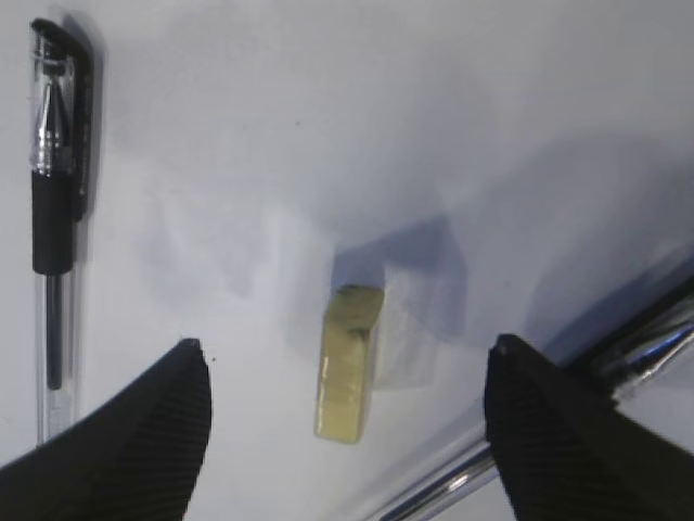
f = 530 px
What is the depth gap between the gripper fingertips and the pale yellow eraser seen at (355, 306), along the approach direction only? 11 millimetres
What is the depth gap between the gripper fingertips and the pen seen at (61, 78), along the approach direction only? 42 millimetres
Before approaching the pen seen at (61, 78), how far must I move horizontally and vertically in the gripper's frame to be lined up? left: 70 millimetres, up: 54 millimetres
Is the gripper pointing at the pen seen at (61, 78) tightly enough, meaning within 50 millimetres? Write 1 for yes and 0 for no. 0
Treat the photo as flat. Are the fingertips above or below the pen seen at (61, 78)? below
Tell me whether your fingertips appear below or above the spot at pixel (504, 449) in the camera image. above
